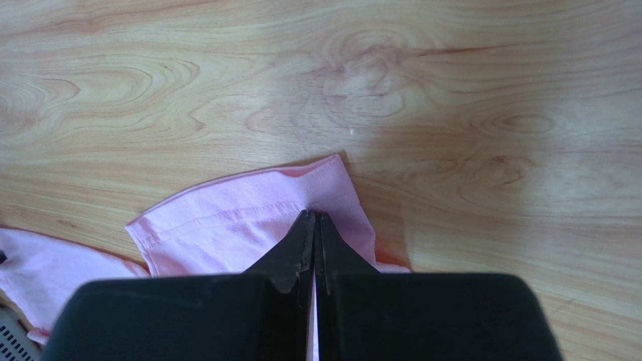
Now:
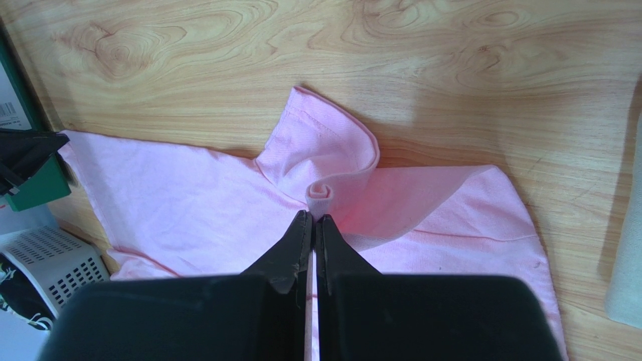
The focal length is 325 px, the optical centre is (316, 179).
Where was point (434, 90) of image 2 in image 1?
[426, 202]
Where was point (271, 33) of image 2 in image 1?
[193, 104]
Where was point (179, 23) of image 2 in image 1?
[67, 77]
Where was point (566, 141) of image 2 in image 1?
[612, 285]
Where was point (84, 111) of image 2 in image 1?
out of view
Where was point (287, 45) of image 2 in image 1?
[217, 122]
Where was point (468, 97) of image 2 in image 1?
[475, 216]
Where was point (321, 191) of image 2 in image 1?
moved
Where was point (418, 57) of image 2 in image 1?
[403, 158]
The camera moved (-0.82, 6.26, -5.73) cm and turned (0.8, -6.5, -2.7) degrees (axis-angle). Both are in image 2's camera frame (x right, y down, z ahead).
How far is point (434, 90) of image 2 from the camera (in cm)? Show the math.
Same point in image 1: (426, 202)
Lens distortion: small
Corrected for the turn = (426, 202) rotated by (-0.8, 6.5, 2.7) degrees = (468, 214)
Shift in y = 214 - 90 = 124 px
Pixels from centre = 214 - 179 = 35 px
Depth = (focal length · move down - pixels from centre · move ahead) / shift = (325 · 6.26 - 35 · (-5.73)) / 124 = (2034.5 - (-200.55)) / 124 = 2235.05 / 124 = 18.0 cm
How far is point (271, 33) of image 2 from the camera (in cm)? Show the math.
Same point in image 1: (193, 104)
Lens distortion: small
Corrected for the turn = (193, 104) rotated by (-0.8, 6.5, 2.7) degrees = (237, 107)
Shift in y = 107 - 33 = 74 px
Pixels from centre = 107 - 179 = -72 px
Depth = (focal length · move down - pixels from centre · move ahead) / shift = (325 · 6.26 - (-72) · (-5.73)) / 74 = (2034.5 - 412.56) / 74 = 1621.94 / 74 = 21.9 cm
